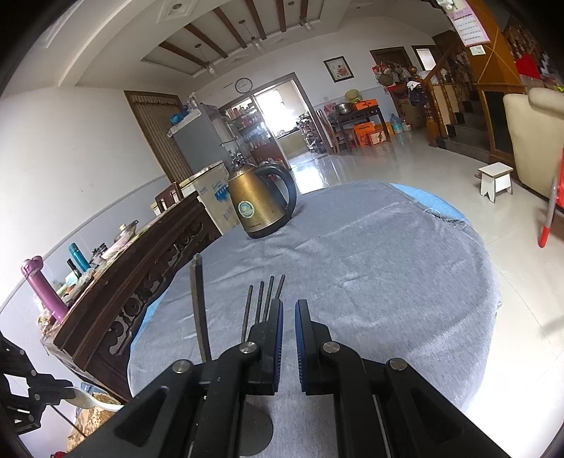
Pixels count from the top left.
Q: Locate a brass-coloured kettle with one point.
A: 259,208
